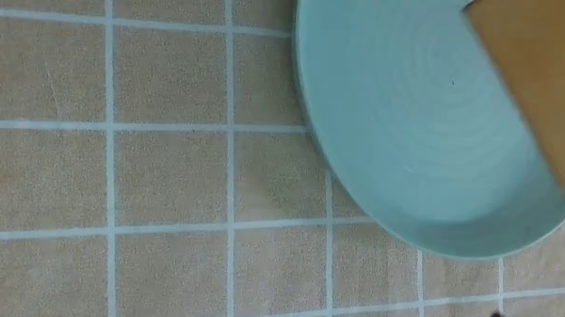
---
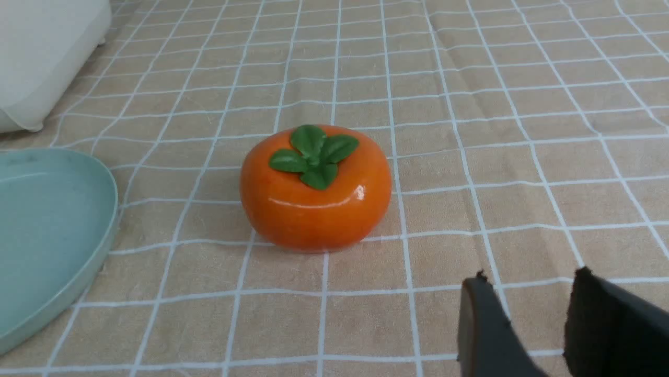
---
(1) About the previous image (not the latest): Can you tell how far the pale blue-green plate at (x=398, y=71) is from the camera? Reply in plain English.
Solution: The picture puts the pale blue-green plate at (x=398, y=71) at a depth of 38.1 centimetres.
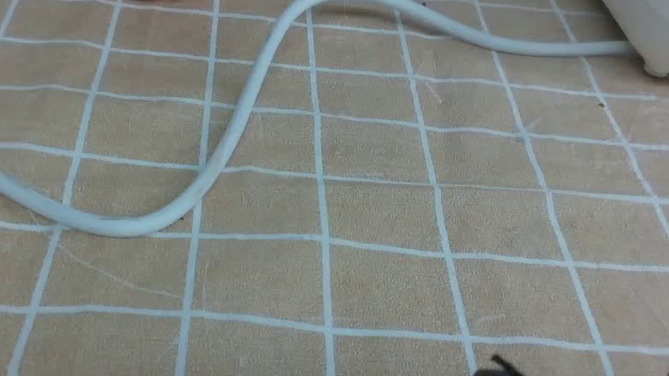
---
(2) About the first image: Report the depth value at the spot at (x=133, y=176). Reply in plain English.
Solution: In camera coordinates, the spot at (x=133, y=176) has a depth of 32.4 centimetres.
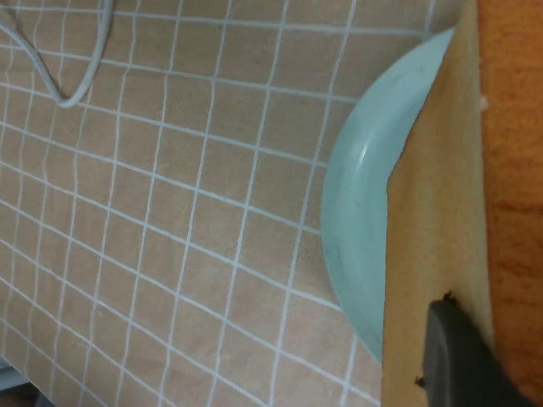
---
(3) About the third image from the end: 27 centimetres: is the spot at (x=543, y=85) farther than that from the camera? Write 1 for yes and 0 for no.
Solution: 1
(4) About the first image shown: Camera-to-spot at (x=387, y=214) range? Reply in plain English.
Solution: The camera depth at the spot at (x=387, y=214) is 36.8 centimetres.
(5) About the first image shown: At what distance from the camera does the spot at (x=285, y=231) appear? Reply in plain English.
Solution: Seen from the camera, the spot at (x=285, y=231) lies at a depth of 35.6 centimetres.
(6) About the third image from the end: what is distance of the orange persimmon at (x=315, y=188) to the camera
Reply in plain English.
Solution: The camera depth at the orange persimmon at (x=315, y=188) is 24.6 centimetres.
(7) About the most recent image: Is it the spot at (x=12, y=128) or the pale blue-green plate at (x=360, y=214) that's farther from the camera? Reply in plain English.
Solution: Of the spot at (x=12, y=128) and the pale blue-green plate at (x=360, y=214), the one with the larger depth is the spot at (x=12, y=128).
